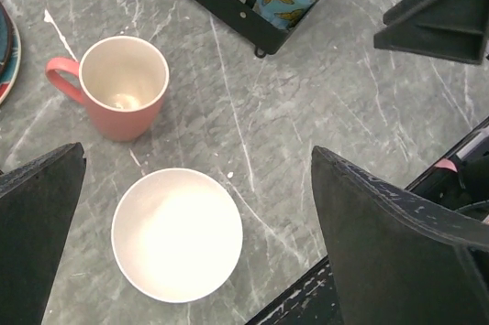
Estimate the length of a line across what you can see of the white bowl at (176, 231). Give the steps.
Physical size ≈ 11.8 cm
Opposite edges: (111, 235), (241, 235)
Size in the image = 241 - 111 = 130 px
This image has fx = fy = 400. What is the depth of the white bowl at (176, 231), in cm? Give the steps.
Depth = focal length * physical size / size in the image = 400 * 11.8 / 130 = 36.3 cm
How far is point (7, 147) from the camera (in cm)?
41.1
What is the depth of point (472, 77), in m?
0.635
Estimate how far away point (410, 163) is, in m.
0.528
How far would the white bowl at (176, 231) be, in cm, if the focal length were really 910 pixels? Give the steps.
Depth = focal length * physical size / size in the image = 910 * 11.8 / 130 = 82.6 cm
